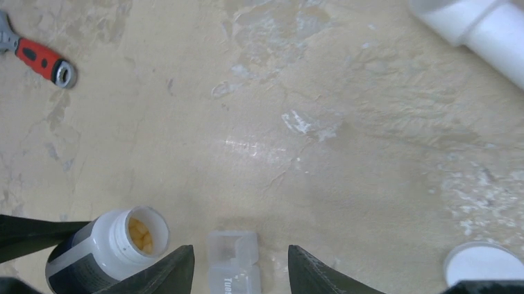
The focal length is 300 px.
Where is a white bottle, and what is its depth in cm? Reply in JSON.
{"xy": [100, 256], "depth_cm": 18.4}
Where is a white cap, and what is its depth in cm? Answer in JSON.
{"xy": [477, 261], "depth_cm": 17.1}
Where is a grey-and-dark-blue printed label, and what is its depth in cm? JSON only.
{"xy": [81, 279], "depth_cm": 19.3}
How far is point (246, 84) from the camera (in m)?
0.26
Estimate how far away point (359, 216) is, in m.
0.21
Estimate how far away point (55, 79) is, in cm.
37.9
